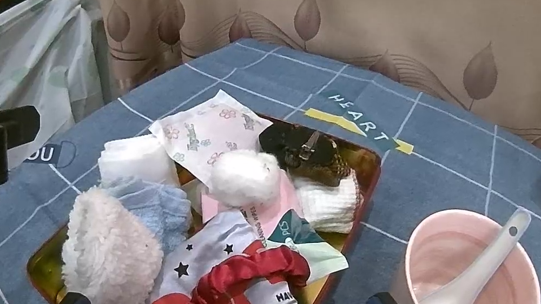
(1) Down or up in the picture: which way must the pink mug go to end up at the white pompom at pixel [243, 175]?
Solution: up
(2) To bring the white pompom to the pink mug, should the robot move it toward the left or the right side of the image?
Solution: right
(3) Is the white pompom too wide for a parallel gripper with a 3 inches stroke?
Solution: no
